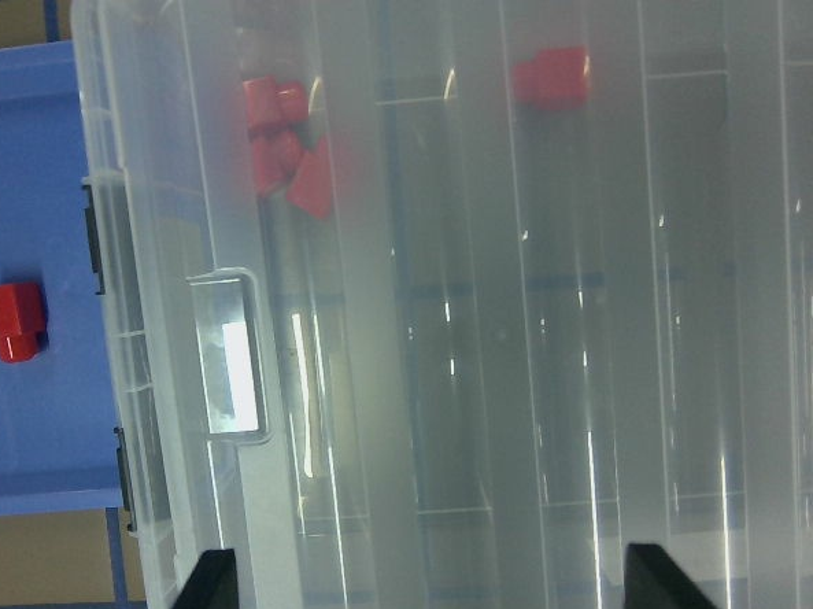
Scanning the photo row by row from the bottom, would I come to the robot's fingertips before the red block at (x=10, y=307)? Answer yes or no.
Yes
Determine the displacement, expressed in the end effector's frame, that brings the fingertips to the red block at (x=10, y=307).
Left: 27.4 cm; up: 4.1 cm; forward: 29.3 cm
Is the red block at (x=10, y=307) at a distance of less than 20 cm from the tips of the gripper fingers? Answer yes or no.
No
